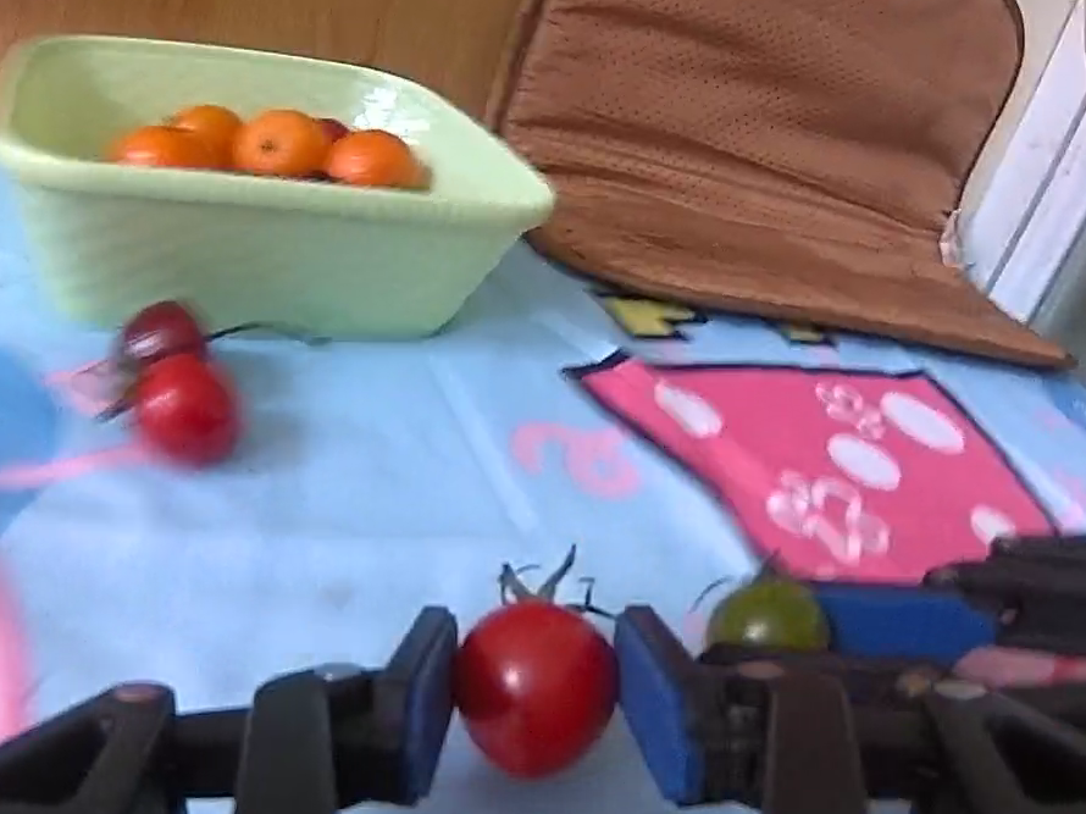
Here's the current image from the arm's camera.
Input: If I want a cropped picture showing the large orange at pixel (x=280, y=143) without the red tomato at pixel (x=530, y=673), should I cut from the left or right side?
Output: right
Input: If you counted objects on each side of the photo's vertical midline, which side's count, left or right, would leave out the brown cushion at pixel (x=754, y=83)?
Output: left
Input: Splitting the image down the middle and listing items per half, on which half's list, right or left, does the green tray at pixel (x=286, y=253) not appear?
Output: right
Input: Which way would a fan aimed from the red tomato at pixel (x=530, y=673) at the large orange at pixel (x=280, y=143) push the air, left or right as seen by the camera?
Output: left
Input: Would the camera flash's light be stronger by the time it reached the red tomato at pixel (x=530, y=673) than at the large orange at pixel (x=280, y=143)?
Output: yes
